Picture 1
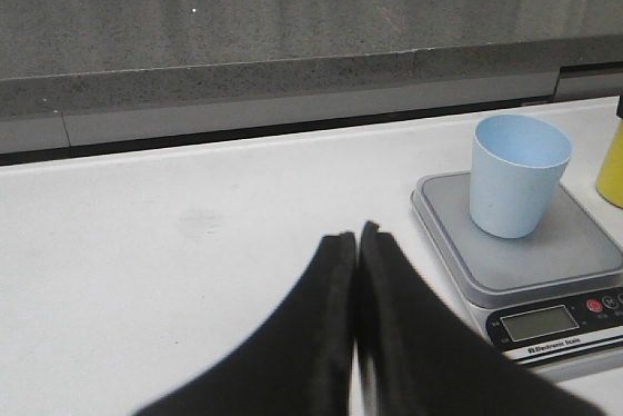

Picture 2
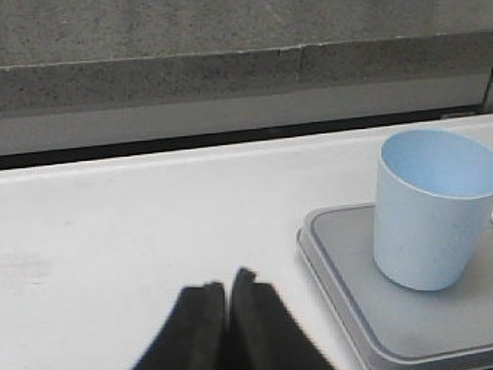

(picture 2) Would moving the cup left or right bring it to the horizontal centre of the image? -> left
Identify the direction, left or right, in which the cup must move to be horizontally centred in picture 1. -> left
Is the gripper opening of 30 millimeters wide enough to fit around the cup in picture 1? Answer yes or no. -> no
